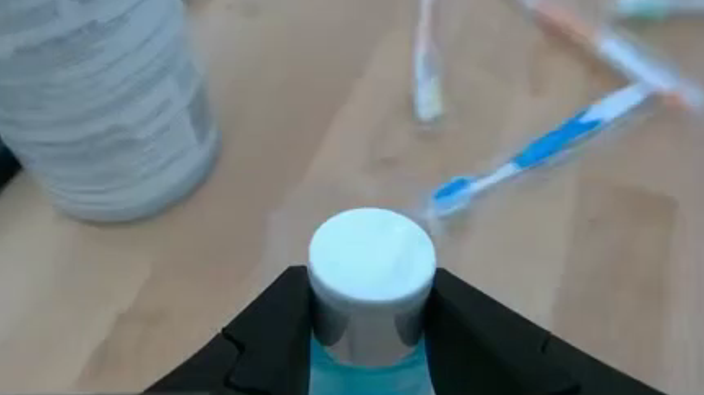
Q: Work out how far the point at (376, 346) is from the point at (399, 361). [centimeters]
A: 0.7 centimeters
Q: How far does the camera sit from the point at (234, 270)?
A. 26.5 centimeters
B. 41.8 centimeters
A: A
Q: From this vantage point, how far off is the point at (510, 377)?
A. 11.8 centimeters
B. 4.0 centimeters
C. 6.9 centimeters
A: C
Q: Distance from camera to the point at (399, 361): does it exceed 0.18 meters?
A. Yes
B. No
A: B
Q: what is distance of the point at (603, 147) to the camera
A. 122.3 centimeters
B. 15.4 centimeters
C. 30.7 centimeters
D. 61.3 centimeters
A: C
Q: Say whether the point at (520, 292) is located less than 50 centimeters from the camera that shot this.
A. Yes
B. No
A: A
